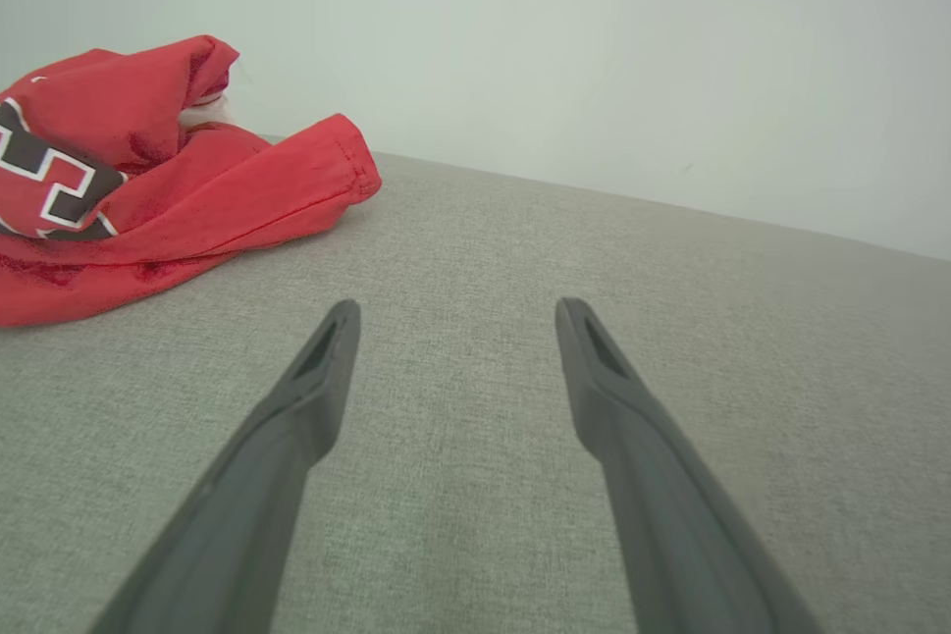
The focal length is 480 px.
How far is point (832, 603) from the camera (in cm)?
17.6
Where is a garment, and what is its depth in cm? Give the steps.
Location: (90, 190)
Edge pixels: (37, 71), (122, 303)
Size in pixels = sqrt((122 - 37)^2 + (303 - 71)^2) = 247 px
True size: about 11.8 cm
Depth = focal length * true size / size in pixels = 480 * 11.8 / 247 = 22.9 cm
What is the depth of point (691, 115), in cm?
59.9
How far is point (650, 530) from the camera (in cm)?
6.4
